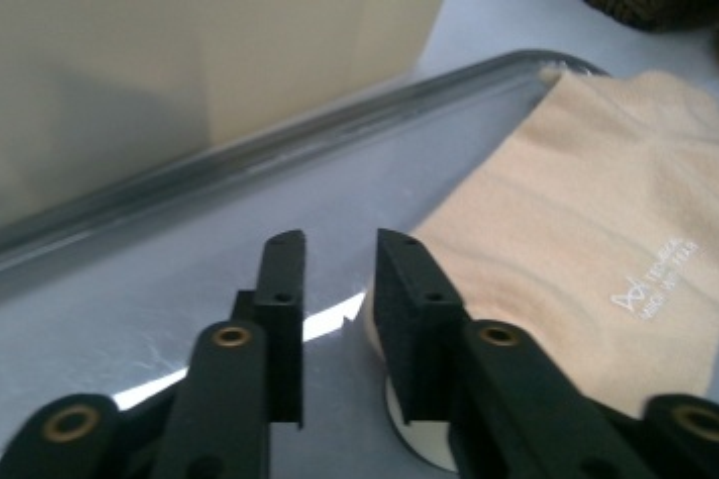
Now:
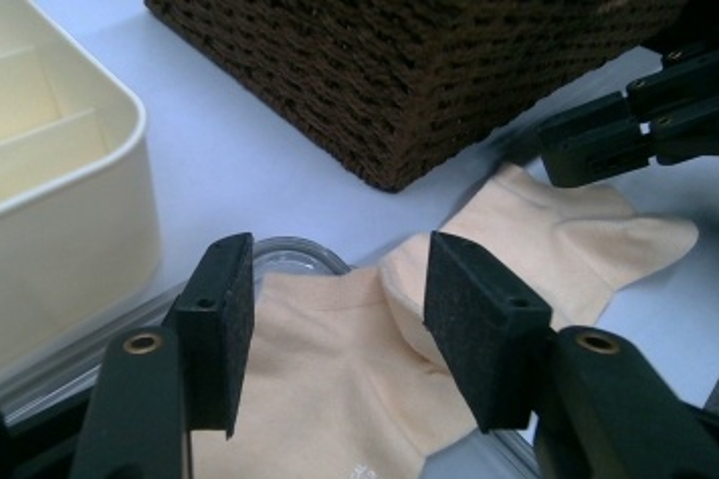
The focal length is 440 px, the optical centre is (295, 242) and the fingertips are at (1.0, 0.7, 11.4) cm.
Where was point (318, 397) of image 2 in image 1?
[617, 176]
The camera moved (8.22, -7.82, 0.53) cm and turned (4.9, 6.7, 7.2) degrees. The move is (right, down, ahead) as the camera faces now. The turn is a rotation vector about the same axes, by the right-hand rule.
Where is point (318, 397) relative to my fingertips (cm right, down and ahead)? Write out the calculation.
Match in image 1: (617, 176)
Lens distortion: small
Without the rotation = (617, 176) rotated by (-4.9, -6.7, -7.2) degrees = (533, 184)
Shift in x = 533 - 318 = 215 px
Pixels from centre = 533 - 295 = 238 px
Depth = (focal length * move right - pixels from centre * move ahead) / shift = (440 * 8.22 - 238 * 0.53) / 215 = (3616.8 - 126.14) / 215 = 3490.66 / 215 = 16.2 cm
Right of the camera = (x - centre x) * depth / focal length = (318 - 295) * 16.2 / 440 = 0.8 cm
Down from the camera = (y - centre y) * depth / focal length = (397 - 242) * 16.2 / 440 = 5.7 cm
Offset = (right, down, depth) - fingertips = (0.8, 5.7, 16.2) - (1.0, 0.7, 11.4) = (-0.2, 5.0, 4.8) cm
If I closed now, would that point be between the fingertips? no
